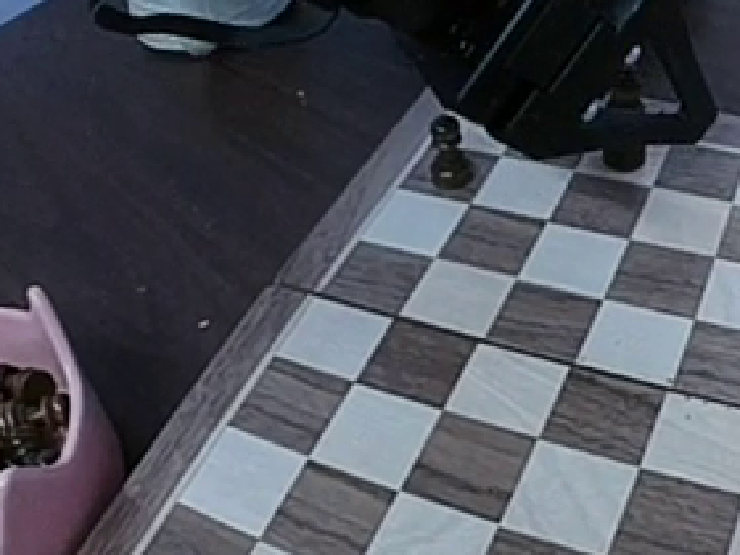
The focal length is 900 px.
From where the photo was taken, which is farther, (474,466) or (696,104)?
(696,104)

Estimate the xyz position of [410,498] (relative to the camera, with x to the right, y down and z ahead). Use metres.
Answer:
(0.011, 0.062, 0.248)

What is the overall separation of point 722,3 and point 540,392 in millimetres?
295

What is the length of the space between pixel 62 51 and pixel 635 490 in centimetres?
45.5

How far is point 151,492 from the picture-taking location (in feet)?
0.871

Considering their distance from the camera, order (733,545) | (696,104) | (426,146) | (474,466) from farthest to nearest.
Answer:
(426,146) → (696,104) → (474,466) → (733,545)

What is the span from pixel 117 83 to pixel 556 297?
1.027 ft

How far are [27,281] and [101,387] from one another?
83 millimetres

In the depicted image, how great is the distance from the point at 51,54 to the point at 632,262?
0.407 m

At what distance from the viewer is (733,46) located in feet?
1.366

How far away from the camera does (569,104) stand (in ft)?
0.819

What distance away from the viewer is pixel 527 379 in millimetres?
269

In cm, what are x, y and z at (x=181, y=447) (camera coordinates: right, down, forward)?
(-6.0, 5.3, 27.6)

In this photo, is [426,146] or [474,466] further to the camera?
[426,146]

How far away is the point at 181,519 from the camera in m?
0.256

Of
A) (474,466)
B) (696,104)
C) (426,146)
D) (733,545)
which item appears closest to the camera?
(733,545)

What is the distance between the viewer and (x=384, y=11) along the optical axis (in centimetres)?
25.0

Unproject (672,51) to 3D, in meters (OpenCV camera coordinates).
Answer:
(0.090, -0.068, 0.254)

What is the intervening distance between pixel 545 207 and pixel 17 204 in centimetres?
26.6

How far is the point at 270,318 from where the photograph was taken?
0.308 metres

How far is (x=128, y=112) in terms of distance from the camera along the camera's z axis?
0.471 m

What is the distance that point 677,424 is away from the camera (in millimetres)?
245
